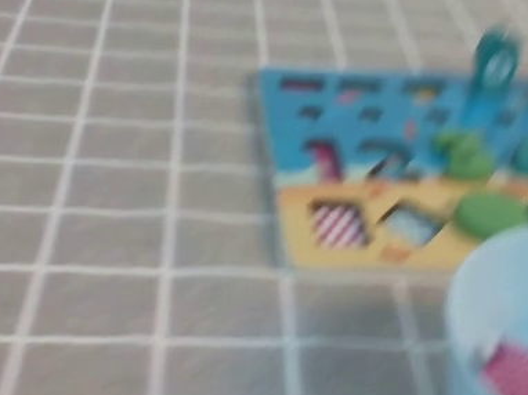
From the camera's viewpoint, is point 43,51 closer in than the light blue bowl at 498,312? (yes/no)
No.
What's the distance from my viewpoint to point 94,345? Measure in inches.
About 11.9in.
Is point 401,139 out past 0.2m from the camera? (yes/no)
Yes.
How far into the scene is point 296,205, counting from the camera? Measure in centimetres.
About 37.3cm.
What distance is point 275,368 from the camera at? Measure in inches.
About 11.7in.
